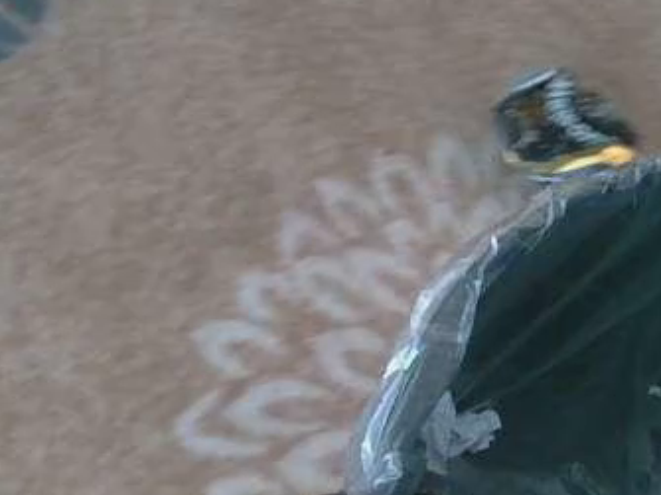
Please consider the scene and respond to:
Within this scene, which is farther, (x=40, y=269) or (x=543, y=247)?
(x=40, y=269)

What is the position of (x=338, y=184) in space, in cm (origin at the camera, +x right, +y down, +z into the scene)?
(0.6, -4.2, 54.4)

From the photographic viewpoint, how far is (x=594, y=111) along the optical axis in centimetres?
56.9

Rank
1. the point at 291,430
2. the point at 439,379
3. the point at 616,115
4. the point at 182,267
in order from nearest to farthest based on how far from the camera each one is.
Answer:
1. the point at 439,379
2. the point at 291,430
3. the point at 182,267
4. the point at 616,115

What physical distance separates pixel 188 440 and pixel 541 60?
1.320 ft

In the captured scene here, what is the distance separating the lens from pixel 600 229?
21.2 centimetres

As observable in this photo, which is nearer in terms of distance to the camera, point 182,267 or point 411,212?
point 182,267

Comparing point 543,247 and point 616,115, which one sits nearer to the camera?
point 543,247

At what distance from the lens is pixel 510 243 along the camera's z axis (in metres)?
0.195

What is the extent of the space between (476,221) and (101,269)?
25.5 cm

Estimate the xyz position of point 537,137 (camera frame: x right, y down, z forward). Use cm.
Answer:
(14.4, -7.6, 54.9)

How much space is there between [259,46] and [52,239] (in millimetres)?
211

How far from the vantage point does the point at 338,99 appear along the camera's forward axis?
578 mm

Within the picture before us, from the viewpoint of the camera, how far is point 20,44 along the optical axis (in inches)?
22.00

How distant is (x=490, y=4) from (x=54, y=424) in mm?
461

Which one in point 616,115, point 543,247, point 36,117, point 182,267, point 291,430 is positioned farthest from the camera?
point 616,115

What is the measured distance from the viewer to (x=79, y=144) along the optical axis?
528mm

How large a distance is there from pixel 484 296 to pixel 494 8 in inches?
19.29

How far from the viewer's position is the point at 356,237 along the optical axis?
20.72 inches

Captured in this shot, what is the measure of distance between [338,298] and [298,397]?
72mm

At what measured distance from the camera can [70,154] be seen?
52.3 centimetres

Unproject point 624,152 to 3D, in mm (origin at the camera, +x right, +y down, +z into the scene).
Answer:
(198, -63, 531)

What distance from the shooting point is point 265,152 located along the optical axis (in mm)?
547
